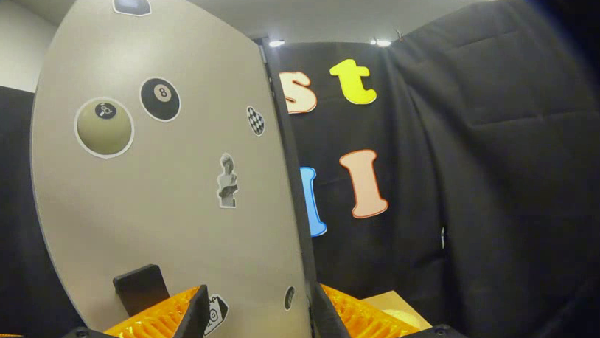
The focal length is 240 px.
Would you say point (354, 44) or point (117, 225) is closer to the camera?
point (117, 225)

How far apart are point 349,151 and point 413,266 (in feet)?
2.046

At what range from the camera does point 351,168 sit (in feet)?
3.015

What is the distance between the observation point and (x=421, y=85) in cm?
87.8

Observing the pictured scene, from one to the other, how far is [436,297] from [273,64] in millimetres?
1142

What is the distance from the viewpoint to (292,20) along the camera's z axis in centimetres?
100.6

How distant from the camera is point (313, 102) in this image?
931mm

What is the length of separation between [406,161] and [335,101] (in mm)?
408

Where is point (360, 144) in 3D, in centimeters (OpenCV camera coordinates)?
(25.1, -11.6, 94.0)

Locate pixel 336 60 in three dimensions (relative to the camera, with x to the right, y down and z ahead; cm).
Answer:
(19.2, -57.8, 99.6)

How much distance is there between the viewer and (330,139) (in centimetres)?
92.3

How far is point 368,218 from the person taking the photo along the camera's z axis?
903 millimetres

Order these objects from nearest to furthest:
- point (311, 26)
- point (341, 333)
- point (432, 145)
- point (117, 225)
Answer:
point (341, 333) → point (117, 225) → point (432, 145) → point (311, 26)

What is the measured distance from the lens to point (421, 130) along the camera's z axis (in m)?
0.894

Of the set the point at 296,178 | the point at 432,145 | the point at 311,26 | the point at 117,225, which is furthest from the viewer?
the point at 311,26

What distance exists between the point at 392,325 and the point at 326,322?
38 millimetres

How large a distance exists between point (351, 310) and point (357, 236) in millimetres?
843

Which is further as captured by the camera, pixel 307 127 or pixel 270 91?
pixel 307 127

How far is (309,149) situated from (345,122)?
0.206 m

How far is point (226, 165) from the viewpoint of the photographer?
0.760ft

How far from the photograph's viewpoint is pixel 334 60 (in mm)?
993

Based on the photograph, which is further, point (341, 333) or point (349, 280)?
point (349, 280)

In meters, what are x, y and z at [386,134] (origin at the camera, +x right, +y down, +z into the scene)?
(0.377, -0.171, 0.963)
